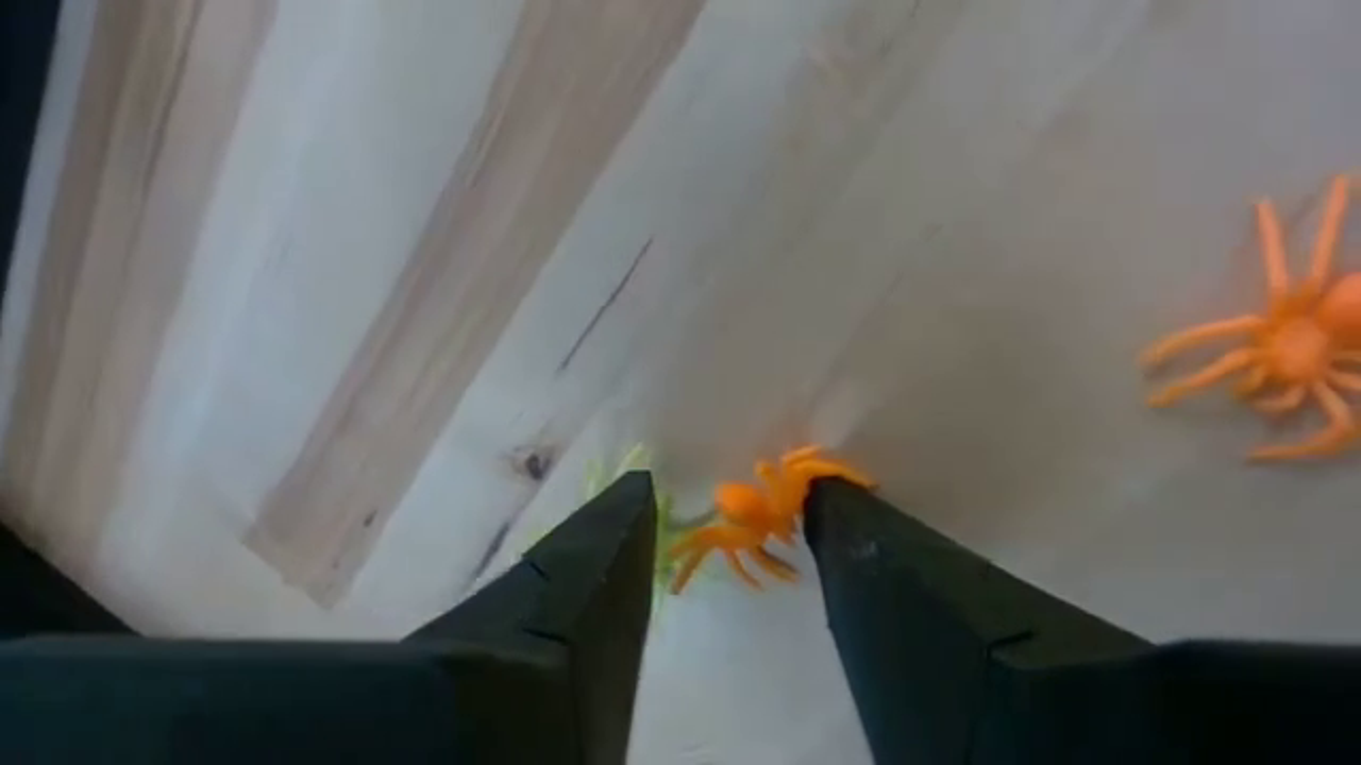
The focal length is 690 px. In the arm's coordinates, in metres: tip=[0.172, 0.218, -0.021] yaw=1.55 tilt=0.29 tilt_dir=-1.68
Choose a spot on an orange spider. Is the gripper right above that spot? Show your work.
Orange spider: pixel (758, 511)
Where the gripper would land: (748, 507)
Error right in the picture ≈ 0.003 m
Error up in the picture ≈ 0.005 m
Picture right, in the arm's axes = (cos(yaw), sin(yaw)) = (cos(1.55), sin(1.55)) = (0.021, 1.000)
Picture up, in the arm's axes = (-sin(yaw), cos(yaw)) = (-1.000, 0.021)
Move = error right × picture right + error up × picture up = 0.003 × (0.021, 1.000) + 0.005 × (-1.000, 0.021) = (-0.005, 0.003) m
Target = tip + move = (0.172, 0.218) + (-0.005, 0.003) = (0.167, 0.221) m
Length of the move = √((-0.005)² + 0.003²) = 0.006 m
Lined up (within 0.02 m)? 0.006 < 0.02, so yes
